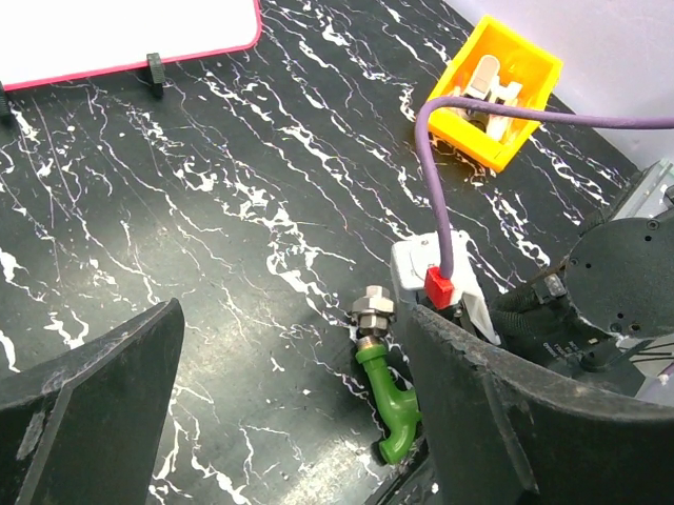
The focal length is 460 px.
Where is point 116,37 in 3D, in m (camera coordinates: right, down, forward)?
(-0.223, -0.217, 0.440)

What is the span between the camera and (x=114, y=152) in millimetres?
438

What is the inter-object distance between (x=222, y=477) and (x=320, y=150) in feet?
1.137

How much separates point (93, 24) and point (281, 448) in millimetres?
435

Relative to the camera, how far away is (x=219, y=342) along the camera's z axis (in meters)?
0.388

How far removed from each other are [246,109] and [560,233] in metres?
0.407

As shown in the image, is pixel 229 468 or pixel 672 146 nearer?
pixel 229 468

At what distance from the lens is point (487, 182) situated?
580 millimetres

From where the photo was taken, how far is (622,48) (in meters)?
0.654

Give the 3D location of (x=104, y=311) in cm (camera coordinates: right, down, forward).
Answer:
(-19.6, 5.0, 36.8)

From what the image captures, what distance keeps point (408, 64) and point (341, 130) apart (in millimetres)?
175

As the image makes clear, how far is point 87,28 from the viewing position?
0.425 m

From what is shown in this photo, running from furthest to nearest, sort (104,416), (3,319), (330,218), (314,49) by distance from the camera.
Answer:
(314,49) > (330,218) > (3,319) > (104,416)

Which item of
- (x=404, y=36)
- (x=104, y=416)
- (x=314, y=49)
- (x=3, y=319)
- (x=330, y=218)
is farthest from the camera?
(x=404, y=36)

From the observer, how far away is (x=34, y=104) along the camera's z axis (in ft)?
1.418

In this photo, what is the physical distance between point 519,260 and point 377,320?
221 millimetres

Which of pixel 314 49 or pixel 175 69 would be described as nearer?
pixel 175 69

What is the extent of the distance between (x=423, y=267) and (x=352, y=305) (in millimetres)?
171

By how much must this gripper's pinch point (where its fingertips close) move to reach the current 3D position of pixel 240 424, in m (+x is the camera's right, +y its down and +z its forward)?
(-0.064, 0.121, 0.216)

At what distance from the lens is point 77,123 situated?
43.8cm

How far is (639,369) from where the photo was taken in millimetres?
522

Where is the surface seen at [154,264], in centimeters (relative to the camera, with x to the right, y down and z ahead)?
(-16.6, 1.1, 40.0)

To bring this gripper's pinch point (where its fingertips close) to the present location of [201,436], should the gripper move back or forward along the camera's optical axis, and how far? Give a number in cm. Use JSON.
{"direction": "forward", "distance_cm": 20.3}

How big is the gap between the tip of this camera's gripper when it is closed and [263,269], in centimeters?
29.0

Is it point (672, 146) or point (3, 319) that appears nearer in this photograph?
point (3, 319)

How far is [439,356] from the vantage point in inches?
4.49

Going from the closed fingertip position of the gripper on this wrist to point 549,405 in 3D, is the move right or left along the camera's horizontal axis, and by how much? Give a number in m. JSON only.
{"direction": "right", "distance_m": 0.046}
